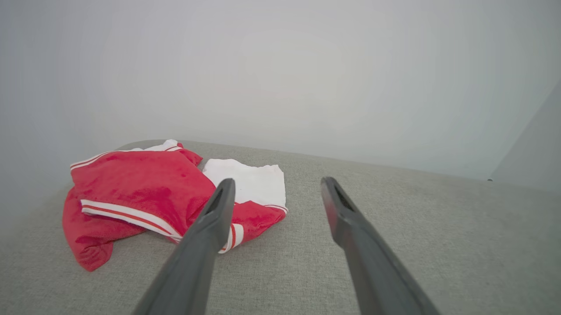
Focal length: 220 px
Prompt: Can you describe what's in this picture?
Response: A crumpled red and white piece of clothing lies on a plain grey surface in front of a pale wall, with two dark gripper fingers reaching in from the bottom.

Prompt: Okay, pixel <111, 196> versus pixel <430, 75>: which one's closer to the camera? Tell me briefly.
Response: Pixel <111, 196>, I think.

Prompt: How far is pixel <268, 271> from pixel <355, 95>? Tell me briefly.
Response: The distance is about 468 mm.

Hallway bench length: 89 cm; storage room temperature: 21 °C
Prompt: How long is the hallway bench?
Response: The hallway bench is 89 cm long.

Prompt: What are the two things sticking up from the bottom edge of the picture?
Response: They look like the two dark fingers of a gripper.

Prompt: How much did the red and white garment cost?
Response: Can't tell from the photo.

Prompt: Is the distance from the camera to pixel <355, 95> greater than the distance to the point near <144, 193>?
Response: Yes

